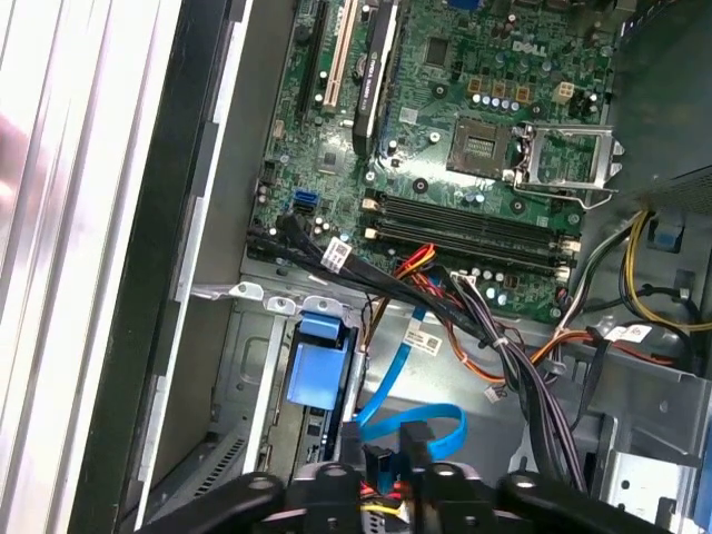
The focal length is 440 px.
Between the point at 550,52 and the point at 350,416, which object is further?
the point at 550,52

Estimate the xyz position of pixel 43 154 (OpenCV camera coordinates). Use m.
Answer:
(-0.254, -0.097, 0.359)

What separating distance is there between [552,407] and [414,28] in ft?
0.948

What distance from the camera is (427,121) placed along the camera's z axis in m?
0.337

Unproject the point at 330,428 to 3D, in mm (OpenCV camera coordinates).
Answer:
(-10, 71, 198)

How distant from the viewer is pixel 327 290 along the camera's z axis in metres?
0.343

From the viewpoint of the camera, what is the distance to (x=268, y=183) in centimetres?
33.0

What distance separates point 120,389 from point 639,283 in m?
0.358

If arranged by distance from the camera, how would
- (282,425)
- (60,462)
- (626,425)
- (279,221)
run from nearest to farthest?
(282,425)
(626,425)
(279,221)
(60,462)

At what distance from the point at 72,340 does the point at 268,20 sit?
0.288m

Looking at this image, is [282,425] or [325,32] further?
[325,32]

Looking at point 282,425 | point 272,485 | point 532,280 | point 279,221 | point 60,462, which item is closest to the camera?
point 272,485

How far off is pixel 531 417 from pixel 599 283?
150 mm

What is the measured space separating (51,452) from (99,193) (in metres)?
0.214

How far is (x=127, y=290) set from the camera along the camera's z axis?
0.178m

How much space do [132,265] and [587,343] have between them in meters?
0.278

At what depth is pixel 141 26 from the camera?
0.359 meters

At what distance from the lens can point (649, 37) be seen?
30.7 centimetres

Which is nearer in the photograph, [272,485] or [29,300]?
[272,485]

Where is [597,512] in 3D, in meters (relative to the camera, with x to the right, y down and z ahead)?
(0.054, 0.053, 0.096)

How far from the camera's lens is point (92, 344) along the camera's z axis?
0.355 meters

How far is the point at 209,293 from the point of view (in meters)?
0.196

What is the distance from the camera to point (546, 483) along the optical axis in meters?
0.107
